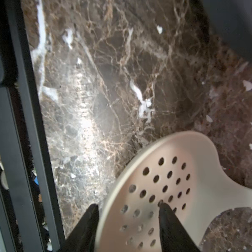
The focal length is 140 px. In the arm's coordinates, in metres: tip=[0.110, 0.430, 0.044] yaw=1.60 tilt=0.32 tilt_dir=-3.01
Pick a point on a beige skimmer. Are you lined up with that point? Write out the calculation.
Beige skimmer: at (163, 174)
Going straight down, the gripper lands at: (128, 210)
Error right in the image ≈ 0.023 m
Error up in the image ≈ 0.022 m
Image right, in the arm's axes = (cos(yaw), sin(yaw)) = (cos(1.60), sin(1.60)) = (-0.029, 1.000)
Image up, in the arm's axes = (-sin(yaw), cos(yaw)) = (-1.000, -0.029)
Move = error right * image right + error up * image up = 0.023 * (-0.029, 1.000) + 0.022 * (-1.000, -0.029) = (-0.023, 0.022) m
Target = tip + move = (0.110, 0.430) + (-0.023, 0.022) = (0.087, 0.452) m
Length of the move = sqrt((-0.023)^2 + 0.022^2) = 0.032 m
Lined up (within 0.02 m)? 0.032 >= 0.02, so no
